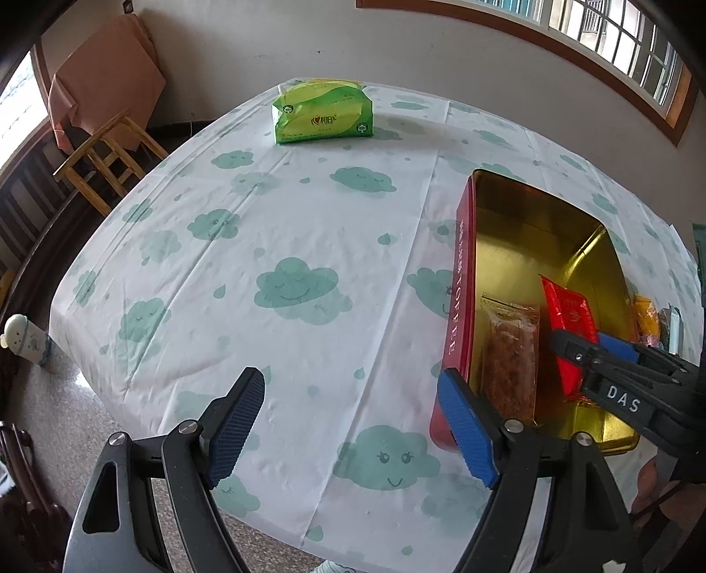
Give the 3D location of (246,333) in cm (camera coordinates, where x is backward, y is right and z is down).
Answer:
(-19.3, -7.9, 2.5)

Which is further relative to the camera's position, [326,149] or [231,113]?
[231,113]

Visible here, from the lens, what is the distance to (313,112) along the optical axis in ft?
0.951

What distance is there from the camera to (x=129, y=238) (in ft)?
0.813

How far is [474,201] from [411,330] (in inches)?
4.54

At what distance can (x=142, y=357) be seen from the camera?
18.0 centimetres

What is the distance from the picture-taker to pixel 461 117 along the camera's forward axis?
384 mm

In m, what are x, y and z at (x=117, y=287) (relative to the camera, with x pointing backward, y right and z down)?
(-0.215, -0.254, -0.014)

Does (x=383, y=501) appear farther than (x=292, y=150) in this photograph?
No

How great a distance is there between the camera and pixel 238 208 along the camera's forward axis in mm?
259

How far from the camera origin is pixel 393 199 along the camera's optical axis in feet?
0.856

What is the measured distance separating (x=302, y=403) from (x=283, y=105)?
35.6 centimetres

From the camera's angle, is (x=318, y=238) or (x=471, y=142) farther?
(x=471, y=142)

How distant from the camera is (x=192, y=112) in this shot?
1.358 metres

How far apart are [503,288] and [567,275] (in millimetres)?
97

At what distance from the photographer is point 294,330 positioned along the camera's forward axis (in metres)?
0.194

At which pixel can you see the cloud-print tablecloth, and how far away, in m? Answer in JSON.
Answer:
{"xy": [274, 247], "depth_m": 0.232}

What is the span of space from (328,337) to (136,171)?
3.529 feet
